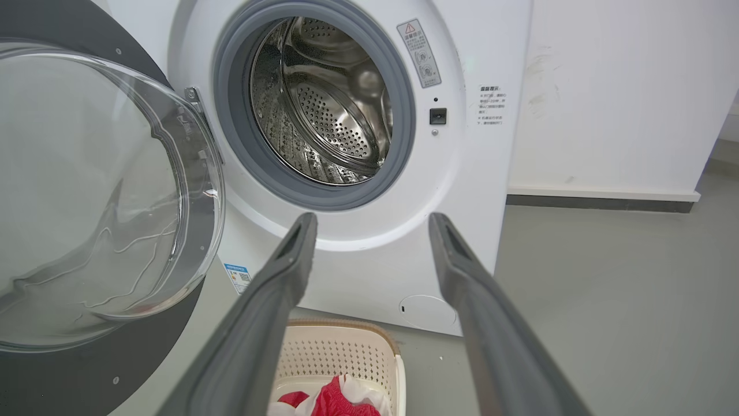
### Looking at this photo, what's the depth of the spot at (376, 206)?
Around 0.497 meters.

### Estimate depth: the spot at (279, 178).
Around 0.558 meters.

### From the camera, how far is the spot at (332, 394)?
Around 0.485 meters.

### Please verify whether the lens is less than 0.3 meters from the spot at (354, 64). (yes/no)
No.

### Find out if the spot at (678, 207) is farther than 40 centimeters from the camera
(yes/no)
Yes.

